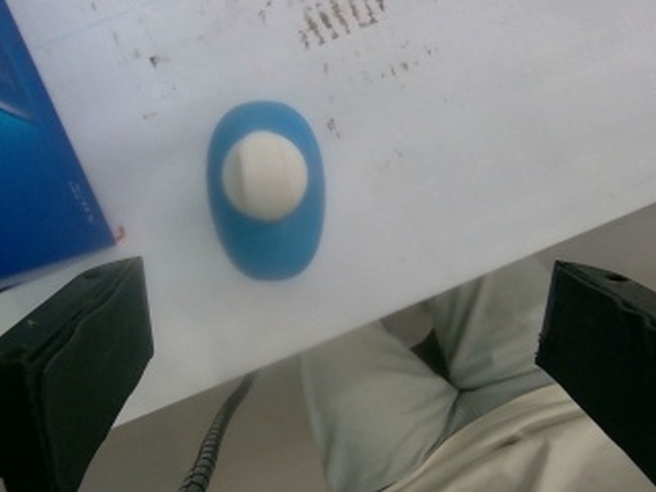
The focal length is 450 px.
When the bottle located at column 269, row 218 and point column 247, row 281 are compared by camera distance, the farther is point column 247, row 281.
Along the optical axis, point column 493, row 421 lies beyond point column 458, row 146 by 14 cm.
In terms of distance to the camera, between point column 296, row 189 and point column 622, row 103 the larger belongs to point column 622, row 103.
